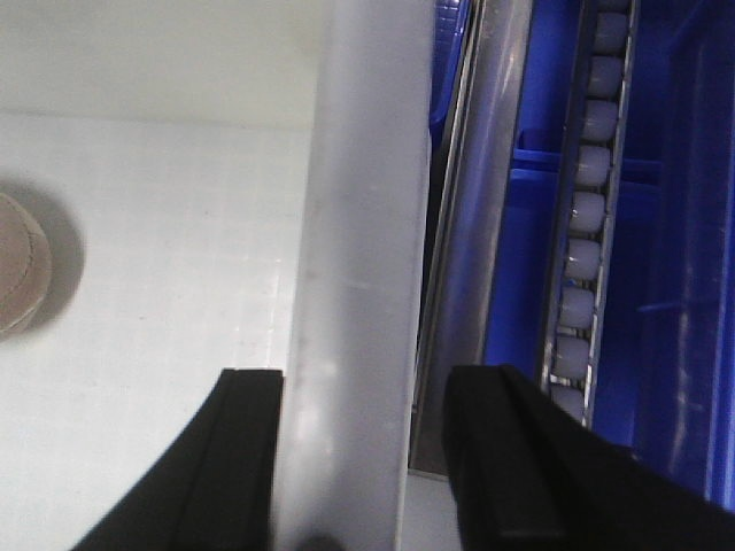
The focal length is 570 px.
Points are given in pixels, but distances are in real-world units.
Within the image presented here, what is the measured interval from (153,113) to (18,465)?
0.661 feet

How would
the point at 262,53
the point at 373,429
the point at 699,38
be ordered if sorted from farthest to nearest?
the point at 699,38 > the point at 262,53 > the point at 373,429

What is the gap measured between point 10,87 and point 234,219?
12.6cm

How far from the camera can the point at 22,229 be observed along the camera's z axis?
29.5 cm

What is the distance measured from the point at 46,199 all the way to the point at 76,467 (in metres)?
0.148

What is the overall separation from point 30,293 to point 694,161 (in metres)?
0.367

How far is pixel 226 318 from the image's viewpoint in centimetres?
30.7

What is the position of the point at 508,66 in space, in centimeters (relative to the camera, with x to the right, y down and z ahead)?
(9.5, -13.1, 39.0)

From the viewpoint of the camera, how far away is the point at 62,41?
0.241 metres

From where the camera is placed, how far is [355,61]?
4.01 inches

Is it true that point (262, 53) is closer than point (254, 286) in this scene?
Yes

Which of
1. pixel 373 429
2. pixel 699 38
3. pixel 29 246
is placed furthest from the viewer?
pixel 699 38

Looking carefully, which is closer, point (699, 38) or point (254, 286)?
point (254, 286)

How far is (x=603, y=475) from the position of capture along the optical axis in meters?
0.078

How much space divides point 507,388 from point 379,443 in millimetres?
32

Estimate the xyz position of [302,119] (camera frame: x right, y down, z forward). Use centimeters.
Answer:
(-3.4, -7.1, 29.4)

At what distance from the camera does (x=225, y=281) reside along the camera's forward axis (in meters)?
0.309

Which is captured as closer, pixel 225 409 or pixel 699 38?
pixel 225 409

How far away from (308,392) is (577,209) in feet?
1.233

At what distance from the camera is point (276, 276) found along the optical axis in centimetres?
30.8

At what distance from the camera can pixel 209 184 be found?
12.44 inches

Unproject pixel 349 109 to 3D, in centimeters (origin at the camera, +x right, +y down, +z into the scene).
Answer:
(-0.3, -2.6, 10.0)

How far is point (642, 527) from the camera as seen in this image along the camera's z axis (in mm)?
67
